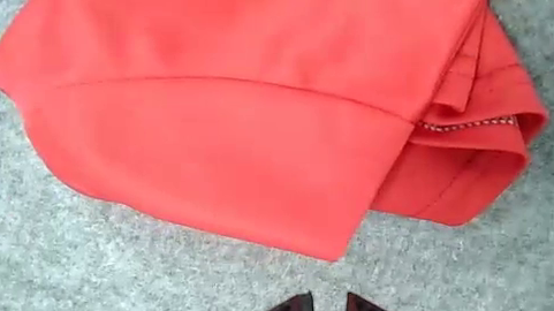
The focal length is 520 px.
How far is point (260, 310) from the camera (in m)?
0.216
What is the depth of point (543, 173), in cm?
19.8
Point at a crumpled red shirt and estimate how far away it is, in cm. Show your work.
Pixel: (266, 93)
Endpoints: (14, 101), (539, 101)
Size in the image = 539 − 14 = 525 px
Physical size ≈ 17.5 cm
Distance = focal length × physical size / size in the image = 520 × 17.5 / 525 = 17.3 cm
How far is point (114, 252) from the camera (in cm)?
21.3
